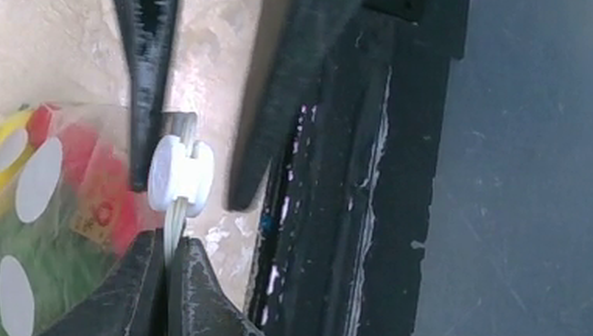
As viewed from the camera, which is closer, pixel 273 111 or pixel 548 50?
pixel 273 111

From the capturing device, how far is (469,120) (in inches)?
20.49

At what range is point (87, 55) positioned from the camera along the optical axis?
0.393 m

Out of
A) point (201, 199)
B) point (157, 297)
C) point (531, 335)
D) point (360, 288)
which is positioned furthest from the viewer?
point (531, 335)

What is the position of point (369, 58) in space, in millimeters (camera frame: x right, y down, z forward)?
(50, -78, 485)

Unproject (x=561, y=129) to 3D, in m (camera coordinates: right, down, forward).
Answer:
(0.207, -0.031, 0.564)

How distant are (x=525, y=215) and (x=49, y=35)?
1.214 feet

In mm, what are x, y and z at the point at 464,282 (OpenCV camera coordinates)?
(116, 80, 500)

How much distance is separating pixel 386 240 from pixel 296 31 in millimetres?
349

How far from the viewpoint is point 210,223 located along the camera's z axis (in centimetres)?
42.0

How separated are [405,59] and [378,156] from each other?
0.077 metres

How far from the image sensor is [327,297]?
0.447 meters

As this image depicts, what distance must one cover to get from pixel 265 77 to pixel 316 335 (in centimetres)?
32.4

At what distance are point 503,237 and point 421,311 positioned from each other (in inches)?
3.67

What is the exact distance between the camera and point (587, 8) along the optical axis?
0.598m

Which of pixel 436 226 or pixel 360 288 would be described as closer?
pixel 360 288

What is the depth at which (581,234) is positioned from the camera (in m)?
0.560

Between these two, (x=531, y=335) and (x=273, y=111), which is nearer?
(x=273, y=111)

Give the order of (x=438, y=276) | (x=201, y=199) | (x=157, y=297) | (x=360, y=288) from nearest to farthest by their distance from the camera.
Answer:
1. (x=157, y=297)
2. (x=201, y=199)
3. (x=360, y=288)
4. (x=438, y=276)

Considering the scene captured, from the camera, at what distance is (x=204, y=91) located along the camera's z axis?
0.428m

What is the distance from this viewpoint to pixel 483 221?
514mm

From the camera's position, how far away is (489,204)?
1.704 ft
